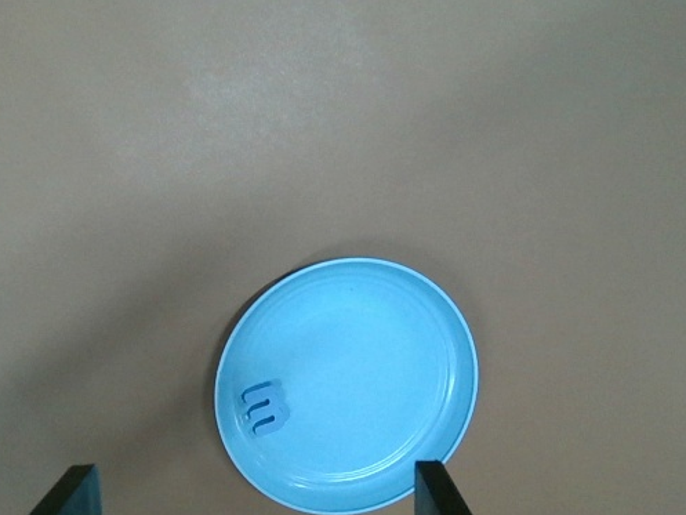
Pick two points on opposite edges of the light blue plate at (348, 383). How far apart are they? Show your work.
Actual size ≈ 19.6 cm
Opposite edges: (245, 477), (443, 294)
Apparent size = √((443 - 245)² + (477 - 294)²) = 270 px
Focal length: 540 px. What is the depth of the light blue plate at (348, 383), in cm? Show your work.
Depth = focal length × actual size / apparent size = 540 × 19.6 / 270 = 39.2 cm
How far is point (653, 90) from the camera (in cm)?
41.2
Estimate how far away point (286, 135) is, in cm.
37.1
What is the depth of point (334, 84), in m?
0.37
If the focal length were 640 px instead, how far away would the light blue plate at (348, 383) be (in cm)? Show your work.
Depth = focal length × actual size / apparent size = 640 × 19.6 / 270 = 46.5 cm
